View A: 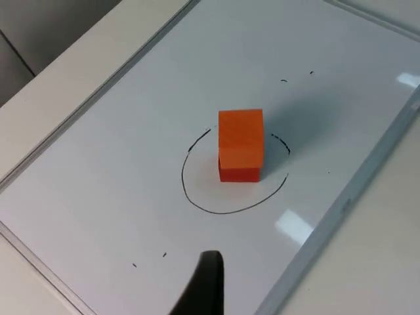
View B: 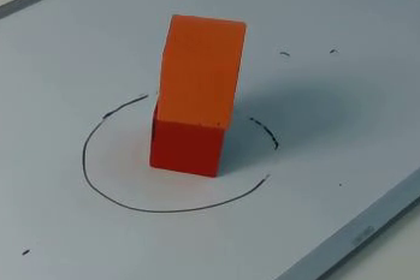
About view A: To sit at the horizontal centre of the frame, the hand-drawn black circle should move left.
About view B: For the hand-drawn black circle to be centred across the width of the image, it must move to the right.
